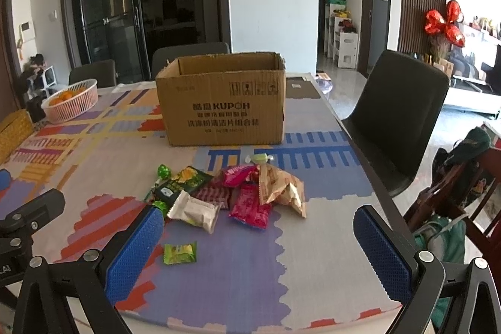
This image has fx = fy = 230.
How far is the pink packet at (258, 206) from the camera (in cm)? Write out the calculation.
True size: about 5.0 cm
Endpoints: (237, 198), (270, 212)
Size in the image = sqrt((270 - 237)^2 + (212 - 198)^2) = 36 px
Distance = focal length * true size / size in the image = 230 * 5.0 / 36 = 31.9 cm
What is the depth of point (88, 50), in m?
1.58
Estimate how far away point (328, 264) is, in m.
0.23
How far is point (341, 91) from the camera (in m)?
2.65
